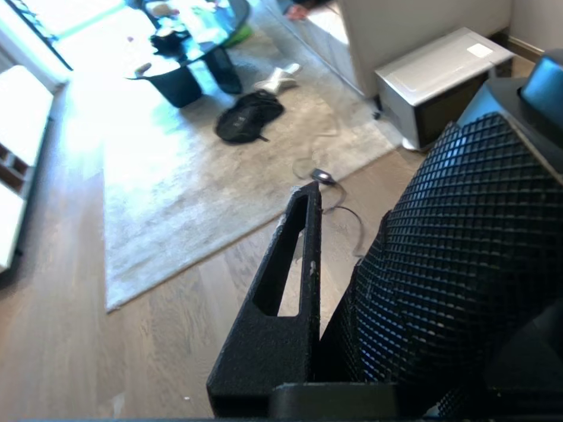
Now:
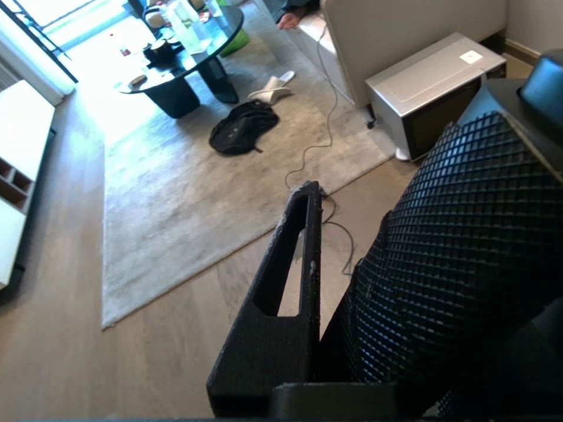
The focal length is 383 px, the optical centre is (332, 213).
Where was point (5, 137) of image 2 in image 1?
[1, 121]
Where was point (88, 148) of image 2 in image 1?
[86, 136]
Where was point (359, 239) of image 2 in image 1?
[368, 225]
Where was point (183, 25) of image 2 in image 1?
[192, 13]
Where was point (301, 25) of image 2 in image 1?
[309, 17]
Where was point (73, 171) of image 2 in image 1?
[72, 158]
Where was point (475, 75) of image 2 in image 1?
[484, 67]
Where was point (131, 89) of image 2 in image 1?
[137, 76]
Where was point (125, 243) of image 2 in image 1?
[128, 228]
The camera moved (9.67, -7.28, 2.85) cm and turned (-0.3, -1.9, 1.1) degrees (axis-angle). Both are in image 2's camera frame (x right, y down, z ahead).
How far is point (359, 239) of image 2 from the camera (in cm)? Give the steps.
In image 1: (368, 225)
Lens distortion: small
Without the rotation = (368, 225) rotated by (0.3, 1.9, -1.1) degrees = (381, 222)
Shift in x = 381 - 359 = 22 px
Pixels from centre = 381 - 332 = 49 px
Depth = (focal length * move right - pixels from centre * move ahead) / shift = (383 * 9.67 - 49 * 2.85) / 22 = (3703.61 - 139.65) / 22 = 3563.96 / 22 = 162.0 cm
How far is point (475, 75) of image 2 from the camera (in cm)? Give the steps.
In image 1: (484, 67)
Lens distortion: small
Without the rotation = (484, 67) rotated by (0.3, 1.9, -1.1) degrees = (496, 60)
Shift in x = 496 - 475 = 21 px
Pixels from centre = 496 - 332 = 164 px
Depth = (focal length * move right - pixels from centre * move ahead) / shift = (383 * 9.67 - 164 * 2.85) / 21 = (3703.61 - 467.4) / 21 = 3236.21 / 21 = 154.1 cm
